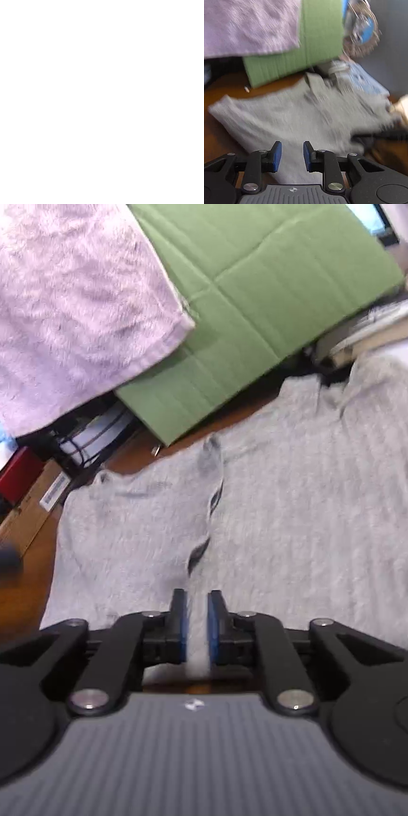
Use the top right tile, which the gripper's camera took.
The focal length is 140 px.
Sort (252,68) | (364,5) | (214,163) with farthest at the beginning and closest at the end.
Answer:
(364,5)
(252,68)
(214,163)

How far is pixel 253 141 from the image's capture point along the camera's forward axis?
212 millimetres

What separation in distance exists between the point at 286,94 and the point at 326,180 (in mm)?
258

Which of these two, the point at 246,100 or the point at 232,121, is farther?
the point at 246,100

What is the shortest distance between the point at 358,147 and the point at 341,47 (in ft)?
1.010

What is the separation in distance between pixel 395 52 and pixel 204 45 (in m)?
0.545

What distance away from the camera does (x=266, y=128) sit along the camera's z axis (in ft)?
0.769

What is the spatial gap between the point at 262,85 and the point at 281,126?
0.473ft

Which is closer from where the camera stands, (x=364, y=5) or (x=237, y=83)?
(x=237, y=83)

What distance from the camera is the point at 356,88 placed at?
404 millimetres

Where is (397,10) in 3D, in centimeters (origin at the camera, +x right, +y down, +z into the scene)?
(31.6, -31.4, 34.1)

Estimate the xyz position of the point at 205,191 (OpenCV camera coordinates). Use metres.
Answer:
(-0.045, 0.041, 0.044)

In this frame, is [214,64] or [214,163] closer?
[214,163]

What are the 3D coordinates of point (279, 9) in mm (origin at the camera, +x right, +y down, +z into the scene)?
(-48, -188, 244)

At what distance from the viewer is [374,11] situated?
16.11 inches

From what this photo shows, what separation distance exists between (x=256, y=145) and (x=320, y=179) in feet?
0.366

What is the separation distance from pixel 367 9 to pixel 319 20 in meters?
0.227

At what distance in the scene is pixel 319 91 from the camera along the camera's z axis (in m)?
0.344

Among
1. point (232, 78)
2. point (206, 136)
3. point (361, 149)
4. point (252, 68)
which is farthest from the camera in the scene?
point (232, 78)

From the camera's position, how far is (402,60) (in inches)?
15.62

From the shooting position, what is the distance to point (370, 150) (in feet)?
0.830

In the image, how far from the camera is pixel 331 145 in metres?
0.242

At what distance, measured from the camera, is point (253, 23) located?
0.767 ft
